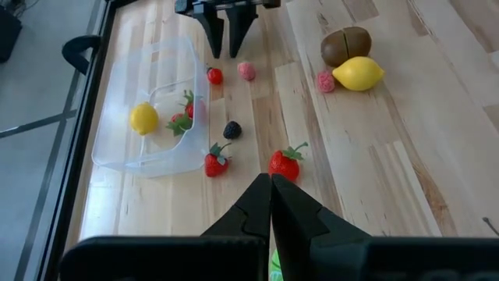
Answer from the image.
### Which side of centre would the kiwi appear on in a copy of this photo wrongly mirrored left-to-right twice, left or right?
right

### If you number the objects in this photo along a horizontal line so that the black blackberry gets a larger number than the kiwi, do you start counting from the left or right?
right

